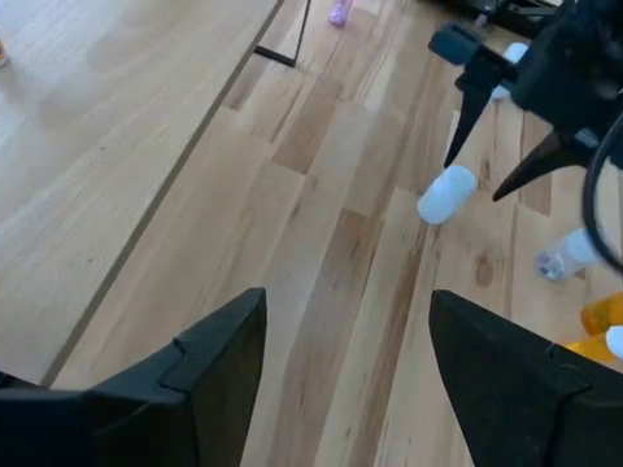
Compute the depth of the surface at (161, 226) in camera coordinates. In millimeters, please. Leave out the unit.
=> 368
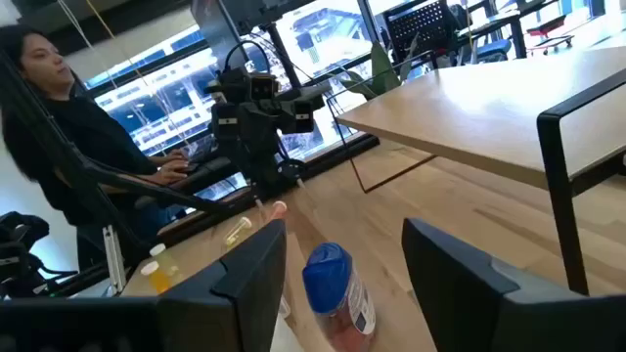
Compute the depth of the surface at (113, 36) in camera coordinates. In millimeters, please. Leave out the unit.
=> 2723
